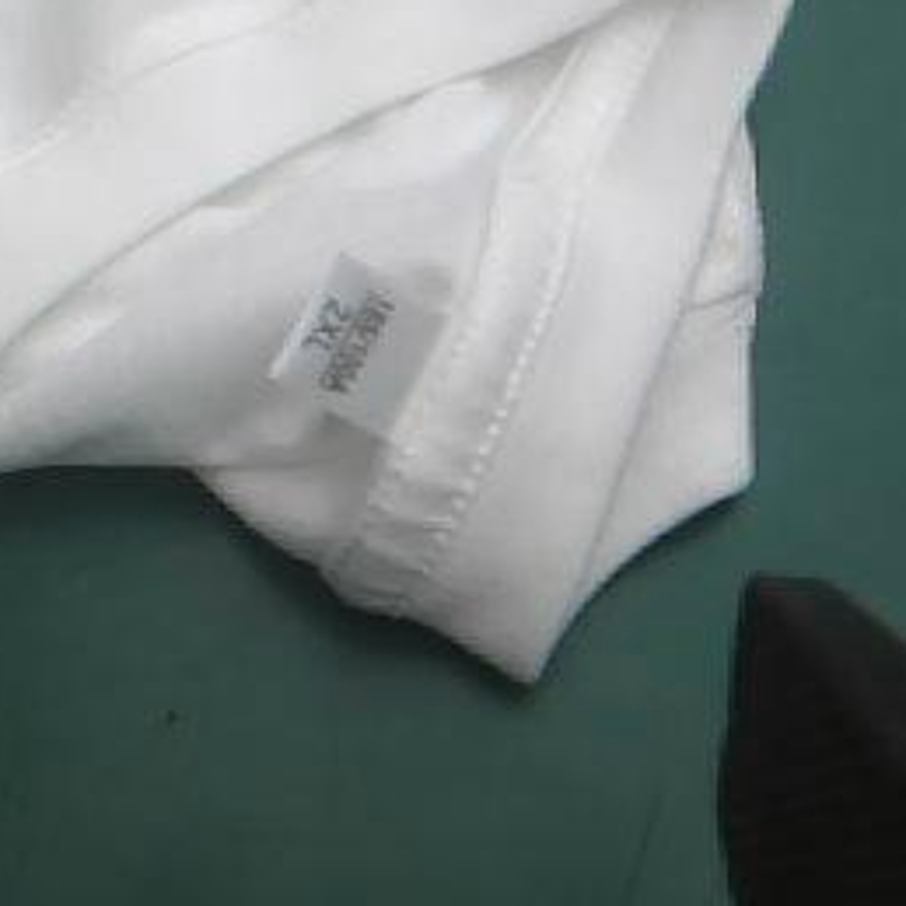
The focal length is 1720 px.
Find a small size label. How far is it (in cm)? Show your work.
Position in the image: (362, 337)
Edges: (326, 405), (395, 288)
Size in pixels = sqrt((395 - 326)^2 + (405 - 288)^2) = 136 px
Real size: about 1.5 cm
Distance from the camera = focal length * real size / size in pixels = 1720 * 1.5 / 136 = 19.0 cm
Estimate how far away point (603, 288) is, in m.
0.200
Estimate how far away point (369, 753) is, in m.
0.202
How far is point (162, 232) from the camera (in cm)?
22.0
